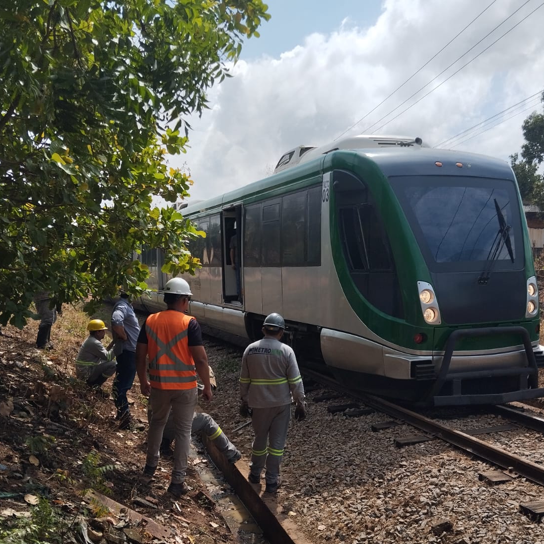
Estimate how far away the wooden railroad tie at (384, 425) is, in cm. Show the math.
Opposite edges: (370, 429), (400, 422)
Physical size ≈ 32.8 cm
Apparent size = √((400 - 370)² + (429 - 422)²) = 31 px
Focal length ≈ 670 px
Distance = focal length × physical size / apparent size = 670 × 32.8 / 31 = 708.9 cm
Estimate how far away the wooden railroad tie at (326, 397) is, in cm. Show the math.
Opposite edges: (312, 399), (339, 394)
Physical size ≈ 36.6 cm
Apparent size = √((339 - 312)² + (399 - 394)²) = 27 px
Distance = focal length × physical size / apparent size = 670 × 36.6 / 27 = 908.2 cm
